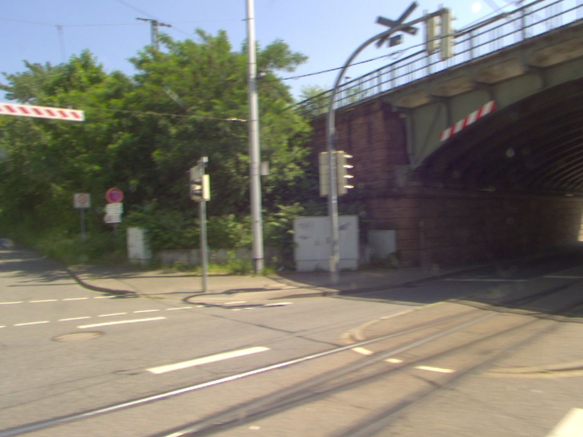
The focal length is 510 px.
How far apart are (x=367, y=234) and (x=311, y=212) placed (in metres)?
3.01

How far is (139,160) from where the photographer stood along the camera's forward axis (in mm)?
21213

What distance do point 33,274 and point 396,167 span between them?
514 inches

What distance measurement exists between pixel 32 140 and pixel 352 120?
25.8 m

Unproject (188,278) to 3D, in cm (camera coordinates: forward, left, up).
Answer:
(1541, 304, -173)

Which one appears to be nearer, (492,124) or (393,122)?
(492,124)

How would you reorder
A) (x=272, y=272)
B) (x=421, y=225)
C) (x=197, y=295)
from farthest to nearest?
(x=421, y=225) → (x=272, y=272) → (x=197, y=295)

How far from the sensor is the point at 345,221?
16.8 m

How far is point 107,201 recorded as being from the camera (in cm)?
2207

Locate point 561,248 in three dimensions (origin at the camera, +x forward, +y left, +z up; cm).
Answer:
(2630, -1425, -150)

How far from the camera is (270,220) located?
1880cm

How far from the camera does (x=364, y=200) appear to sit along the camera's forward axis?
63.1 ft

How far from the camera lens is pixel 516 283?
518 inches

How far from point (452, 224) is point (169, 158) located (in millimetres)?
11076

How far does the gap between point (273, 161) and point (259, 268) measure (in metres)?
4.55

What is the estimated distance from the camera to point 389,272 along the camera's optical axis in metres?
16.2

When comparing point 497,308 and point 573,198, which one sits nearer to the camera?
point 497,308

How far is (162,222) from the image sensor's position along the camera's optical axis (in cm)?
1747

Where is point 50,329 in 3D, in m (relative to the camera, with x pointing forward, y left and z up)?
(8.67, 3.97, -1.77)

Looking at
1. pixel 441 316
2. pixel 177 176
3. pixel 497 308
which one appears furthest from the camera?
pixel 177 176

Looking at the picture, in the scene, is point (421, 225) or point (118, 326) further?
point (421, 225)

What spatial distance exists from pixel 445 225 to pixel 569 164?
10552mm

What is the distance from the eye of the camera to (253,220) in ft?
52.9
